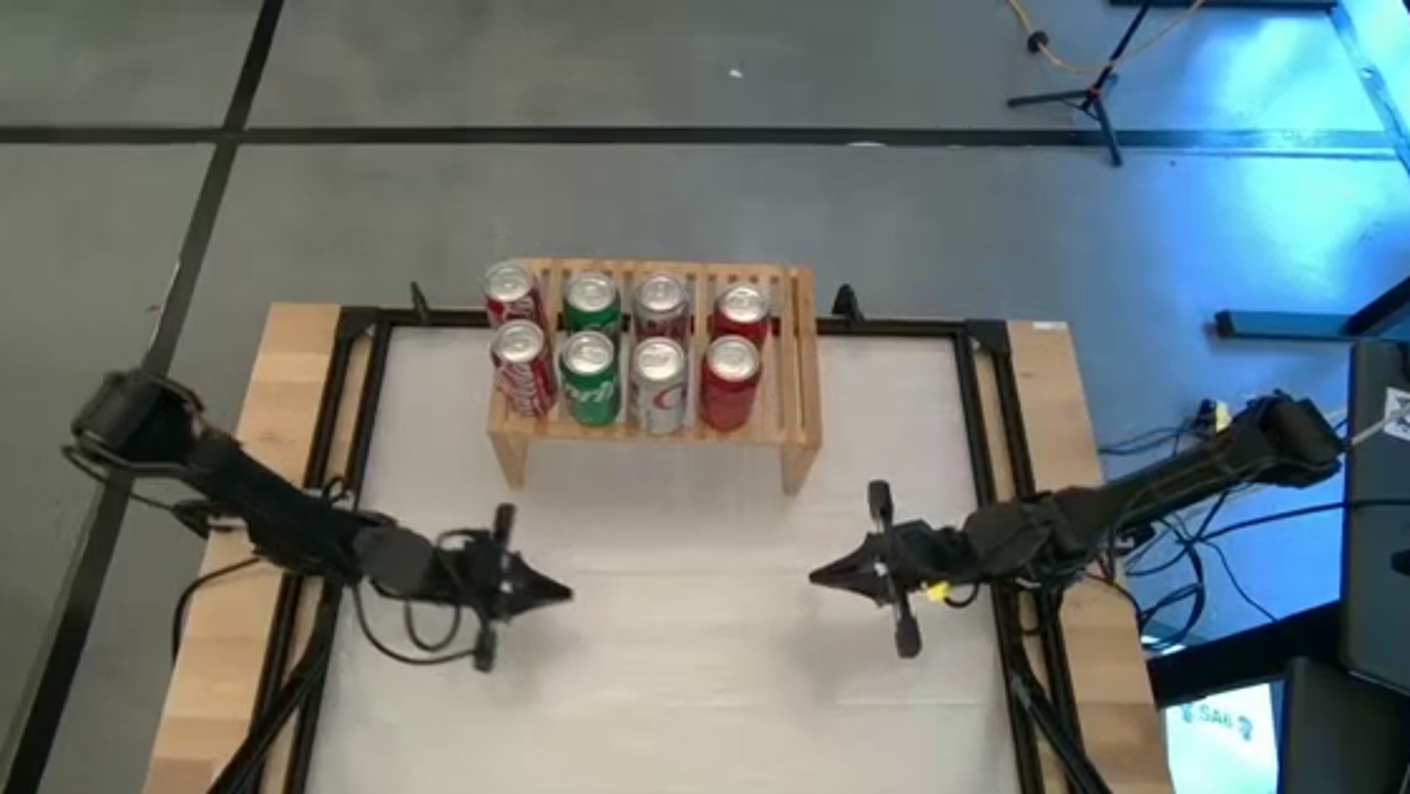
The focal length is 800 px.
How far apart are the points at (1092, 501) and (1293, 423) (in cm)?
20.7
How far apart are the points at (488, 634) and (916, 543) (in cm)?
43.9
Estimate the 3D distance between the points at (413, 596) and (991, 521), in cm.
58.7
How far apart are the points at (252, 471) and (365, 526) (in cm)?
14.0
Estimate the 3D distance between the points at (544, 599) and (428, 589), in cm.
12.4
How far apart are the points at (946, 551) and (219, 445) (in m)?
0.699
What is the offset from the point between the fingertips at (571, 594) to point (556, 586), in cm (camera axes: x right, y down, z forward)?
-1.6, -1.0, -0.8
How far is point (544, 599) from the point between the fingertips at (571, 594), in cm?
3.5
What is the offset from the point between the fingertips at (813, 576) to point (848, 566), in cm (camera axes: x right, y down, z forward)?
3.5, -1.2, -1.2
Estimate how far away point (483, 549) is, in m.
0.821
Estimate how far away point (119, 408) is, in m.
0.693
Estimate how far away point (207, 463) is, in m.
0.711
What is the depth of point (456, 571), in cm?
85.3
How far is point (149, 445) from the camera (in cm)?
71.8
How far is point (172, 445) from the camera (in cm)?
74.2
